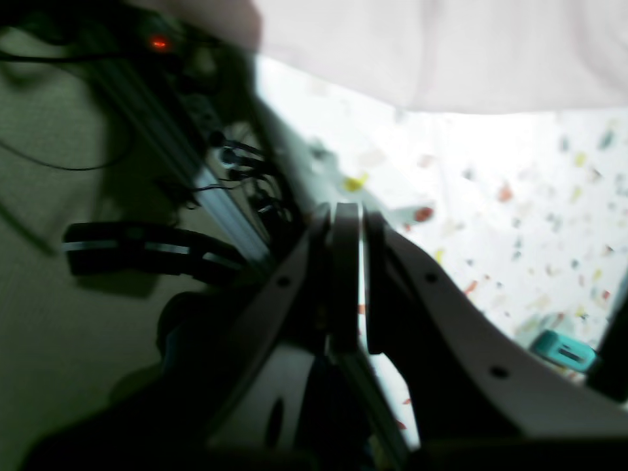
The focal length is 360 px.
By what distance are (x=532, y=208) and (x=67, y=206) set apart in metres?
0.83

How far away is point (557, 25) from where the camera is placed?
15.6 cm

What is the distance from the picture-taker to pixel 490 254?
0.21m

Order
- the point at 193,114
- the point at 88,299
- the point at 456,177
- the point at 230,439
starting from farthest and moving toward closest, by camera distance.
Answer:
the point at 88,299 → the point at 456,177 → the point at 193,114 → the point at 230,439

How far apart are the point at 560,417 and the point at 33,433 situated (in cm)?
126.2

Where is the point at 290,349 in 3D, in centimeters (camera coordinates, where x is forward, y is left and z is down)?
(7.7, 0.5, 2.4)

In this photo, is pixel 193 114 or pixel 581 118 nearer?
pixel 193 114

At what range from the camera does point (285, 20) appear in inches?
4.78

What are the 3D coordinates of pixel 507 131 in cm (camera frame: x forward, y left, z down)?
(17.6, -10.0, -5.4)

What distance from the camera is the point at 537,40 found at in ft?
0.51

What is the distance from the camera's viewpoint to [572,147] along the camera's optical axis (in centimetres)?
19.9

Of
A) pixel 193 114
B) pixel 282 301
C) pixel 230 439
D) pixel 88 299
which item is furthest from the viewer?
pixel 88 299

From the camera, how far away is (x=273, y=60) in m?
0.13

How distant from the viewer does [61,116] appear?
689 mm

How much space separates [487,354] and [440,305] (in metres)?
0.01

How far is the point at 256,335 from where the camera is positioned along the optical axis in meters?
0.07

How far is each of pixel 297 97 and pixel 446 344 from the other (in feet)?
0.35

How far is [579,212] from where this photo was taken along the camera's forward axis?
23.0 centimetres

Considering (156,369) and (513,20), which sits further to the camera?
(156,369)

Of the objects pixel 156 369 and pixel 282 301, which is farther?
pixel 156 369

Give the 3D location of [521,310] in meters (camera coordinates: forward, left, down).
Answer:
(0.251, -0.155, 0.056)

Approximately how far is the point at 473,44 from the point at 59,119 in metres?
0.76
